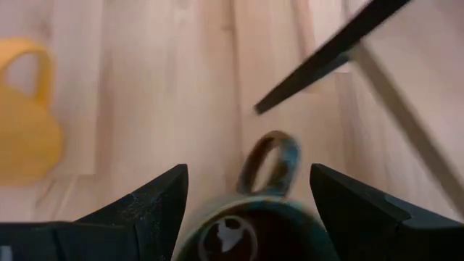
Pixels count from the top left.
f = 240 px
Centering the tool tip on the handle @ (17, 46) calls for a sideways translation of 6 inches to the left.
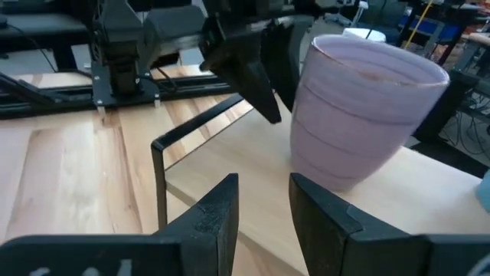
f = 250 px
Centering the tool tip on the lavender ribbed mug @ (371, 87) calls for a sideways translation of 2 inches to the right.
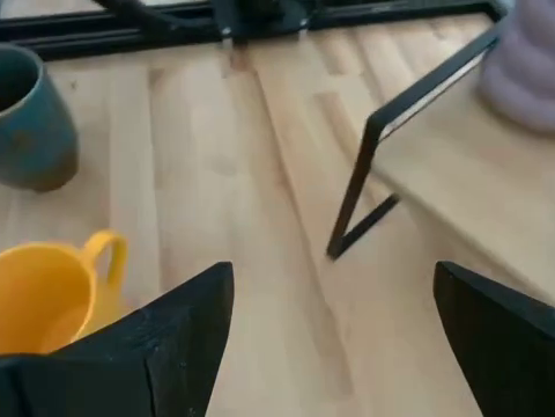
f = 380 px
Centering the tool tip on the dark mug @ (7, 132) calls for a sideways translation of 10 inches to the left.
